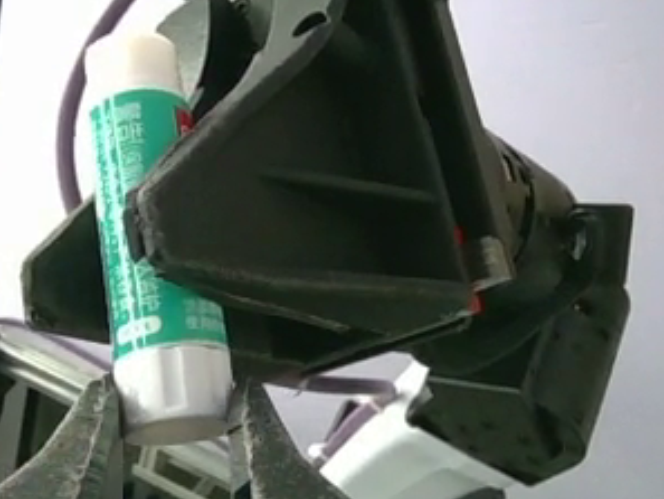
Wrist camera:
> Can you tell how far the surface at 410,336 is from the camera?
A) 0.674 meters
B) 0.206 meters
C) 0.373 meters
B) 0.206 meters
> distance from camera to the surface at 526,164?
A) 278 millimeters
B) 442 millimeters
A) 278 millimeters
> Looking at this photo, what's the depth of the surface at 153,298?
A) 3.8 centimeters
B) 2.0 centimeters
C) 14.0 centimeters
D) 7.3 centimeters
C) 14.0 centimeters
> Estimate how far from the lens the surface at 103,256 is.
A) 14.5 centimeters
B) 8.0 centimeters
A) 14.5 centimeters
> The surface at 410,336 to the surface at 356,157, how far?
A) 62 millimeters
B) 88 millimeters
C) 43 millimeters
C) 43 millimeters
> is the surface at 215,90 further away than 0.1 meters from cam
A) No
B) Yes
B) Yes
